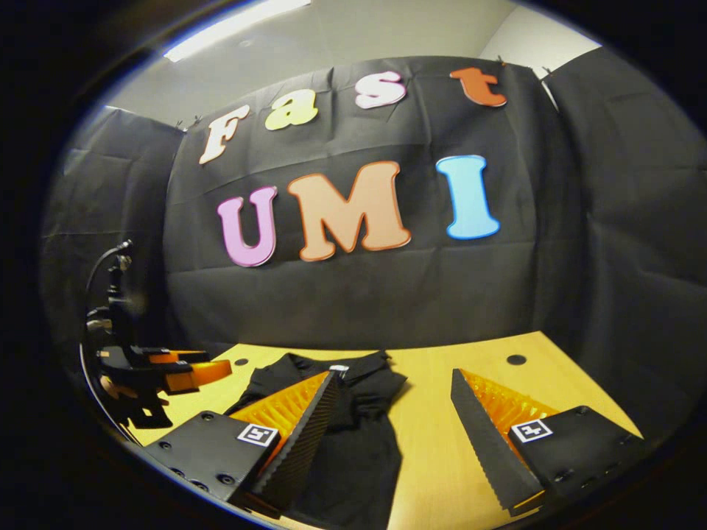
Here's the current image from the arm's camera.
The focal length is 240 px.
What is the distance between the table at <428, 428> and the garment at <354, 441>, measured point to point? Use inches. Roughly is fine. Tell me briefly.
Best guess: 5 inches.

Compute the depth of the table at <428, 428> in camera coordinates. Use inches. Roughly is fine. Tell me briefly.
Maybe 13 inches.

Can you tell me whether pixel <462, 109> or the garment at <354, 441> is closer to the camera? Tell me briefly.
The garment at <354, 441> is the nearer one.

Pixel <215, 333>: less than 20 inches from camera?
No.

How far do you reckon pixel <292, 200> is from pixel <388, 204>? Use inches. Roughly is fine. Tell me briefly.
That's roughly 13 inches.

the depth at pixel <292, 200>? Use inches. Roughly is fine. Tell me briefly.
Close to 32 inches.

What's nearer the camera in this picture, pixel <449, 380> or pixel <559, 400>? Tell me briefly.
That's pixel <559, 400>.

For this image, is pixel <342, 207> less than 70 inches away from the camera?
Yes.

